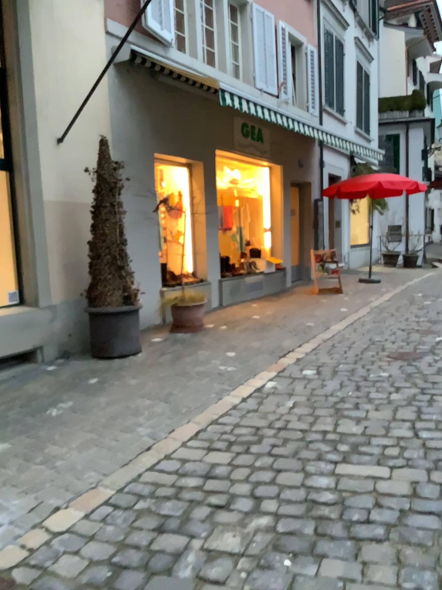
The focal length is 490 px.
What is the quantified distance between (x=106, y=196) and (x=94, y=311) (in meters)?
1.15

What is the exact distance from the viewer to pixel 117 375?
439 cm

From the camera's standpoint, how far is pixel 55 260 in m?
4.98

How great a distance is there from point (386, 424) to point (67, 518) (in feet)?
6.42

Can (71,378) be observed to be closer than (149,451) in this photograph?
No

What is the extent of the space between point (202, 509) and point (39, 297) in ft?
10.3

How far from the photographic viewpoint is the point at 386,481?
2.43 metres

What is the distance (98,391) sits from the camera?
157 inches

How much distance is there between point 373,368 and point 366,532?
236 cm

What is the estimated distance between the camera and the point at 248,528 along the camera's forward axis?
2.19m

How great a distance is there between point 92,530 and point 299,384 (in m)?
2.19

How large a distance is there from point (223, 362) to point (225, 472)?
80.1 inches

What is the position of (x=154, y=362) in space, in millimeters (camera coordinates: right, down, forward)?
(-633, 705, 4746)

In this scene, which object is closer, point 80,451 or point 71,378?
point 80,451

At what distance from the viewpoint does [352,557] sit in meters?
1.93

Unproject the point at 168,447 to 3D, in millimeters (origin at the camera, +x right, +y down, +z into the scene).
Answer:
(-323, 985, 3068)

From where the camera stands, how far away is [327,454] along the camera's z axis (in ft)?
9.20

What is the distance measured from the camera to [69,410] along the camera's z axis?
364cm

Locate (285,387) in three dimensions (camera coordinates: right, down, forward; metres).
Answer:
(0.53, 0.80, 4.02)

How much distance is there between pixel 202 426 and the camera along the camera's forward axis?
11.0ft
